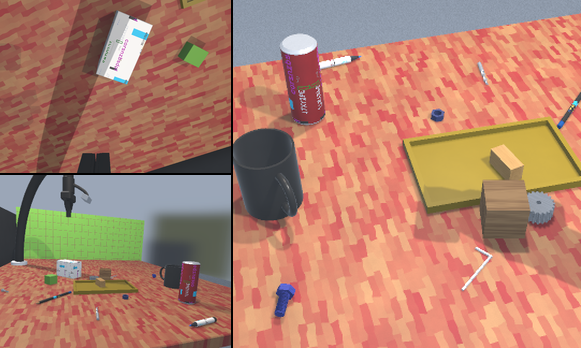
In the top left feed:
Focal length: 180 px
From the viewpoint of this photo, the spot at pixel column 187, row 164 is 49.7 cm away.
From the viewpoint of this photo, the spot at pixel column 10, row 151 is 46.4 cm away.
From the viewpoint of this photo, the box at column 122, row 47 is 28.5 cm away.
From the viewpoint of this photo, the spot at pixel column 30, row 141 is 45.2 cm away.
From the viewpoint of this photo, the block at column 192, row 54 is 33.5 cm away.
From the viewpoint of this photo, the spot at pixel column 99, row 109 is 41.8 cm away.
